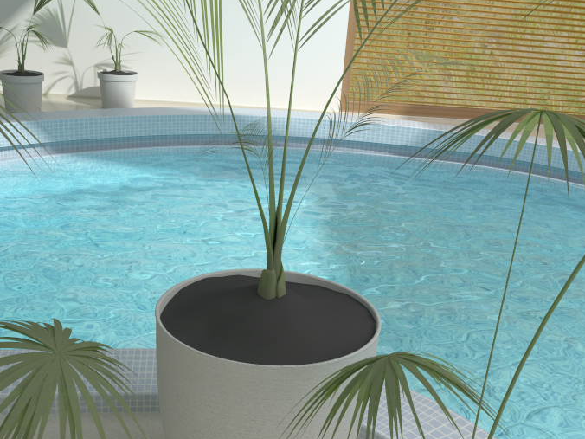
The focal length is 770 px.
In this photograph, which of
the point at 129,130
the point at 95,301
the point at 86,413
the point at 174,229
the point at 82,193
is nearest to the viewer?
the point at 86,413

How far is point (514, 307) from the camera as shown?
4.66 meters

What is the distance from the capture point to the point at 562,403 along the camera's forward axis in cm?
361

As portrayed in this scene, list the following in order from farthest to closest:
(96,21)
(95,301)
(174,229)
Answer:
(96,21) → (174,229) → (95,301)

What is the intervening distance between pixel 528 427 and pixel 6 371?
2.57 metres

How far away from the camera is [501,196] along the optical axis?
23.3ft

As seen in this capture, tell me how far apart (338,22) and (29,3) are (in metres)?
3.27

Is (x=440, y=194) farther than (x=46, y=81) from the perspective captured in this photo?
No

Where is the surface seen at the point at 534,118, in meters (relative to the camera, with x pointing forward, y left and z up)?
(1.52, -0.48, 0.20)

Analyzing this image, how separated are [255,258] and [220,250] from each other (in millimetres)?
263

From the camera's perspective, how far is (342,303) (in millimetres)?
2387

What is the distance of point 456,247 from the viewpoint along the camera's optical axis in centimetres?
564

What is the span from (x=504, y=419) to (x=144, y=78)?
6.27 m

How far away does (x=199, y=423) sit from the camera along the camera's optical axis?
81.1 inches

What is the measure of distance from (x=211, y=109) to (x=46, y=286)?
13.2ft

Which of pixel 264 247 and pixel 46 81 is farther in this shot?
pixel 46 81

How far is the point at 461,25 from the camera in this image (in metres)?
15.7

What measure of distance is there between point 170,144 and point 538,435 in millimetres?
5427

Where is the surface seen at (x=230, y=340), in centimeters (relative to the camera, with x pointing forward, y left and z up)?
(207, 17, -33)

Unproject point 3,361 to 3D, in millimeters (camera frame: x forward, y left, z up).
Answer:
(1538, 575, -284)

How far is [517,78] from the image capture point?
15.3 meters

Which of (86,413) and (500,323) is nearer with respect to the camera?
(86,413)

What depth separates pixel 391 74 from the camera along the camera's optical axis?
16.9 meters
